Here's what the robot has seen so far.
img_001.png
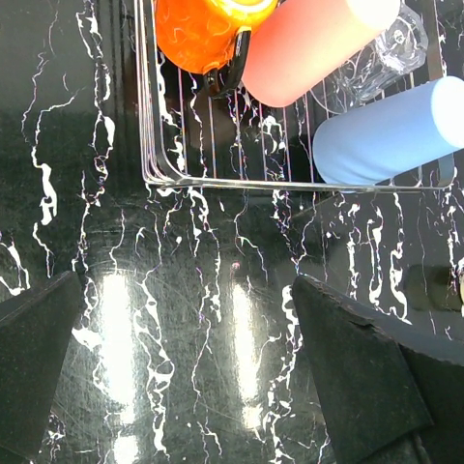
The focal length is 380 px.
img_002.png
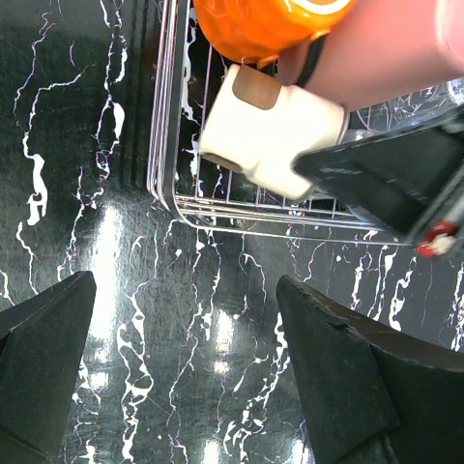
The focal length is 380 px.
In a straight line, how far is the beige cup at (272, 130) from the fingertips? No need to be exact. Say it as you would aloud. One hundred thirty-six millimetres
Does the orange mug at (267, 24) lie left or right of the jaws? Right
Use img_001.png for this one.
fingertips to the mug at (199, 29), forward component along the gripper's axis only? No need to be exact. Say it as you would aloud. Two hundred thirty-eight millimetres
